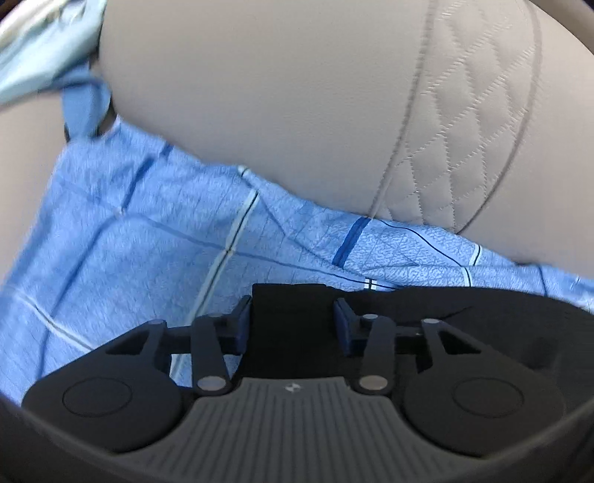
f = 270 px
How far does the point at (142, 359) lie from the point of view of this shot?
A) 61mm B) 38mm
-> A
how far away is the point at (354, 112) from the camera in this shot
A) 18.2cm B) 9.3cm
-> A
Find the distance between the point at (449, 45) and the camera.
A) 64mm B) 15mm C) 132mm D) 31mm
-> C
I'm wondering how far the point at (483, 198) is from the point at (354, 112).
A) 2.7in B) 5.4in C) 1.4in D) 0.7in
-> B
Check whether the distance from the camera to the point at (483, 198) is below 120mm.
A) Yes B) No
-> B
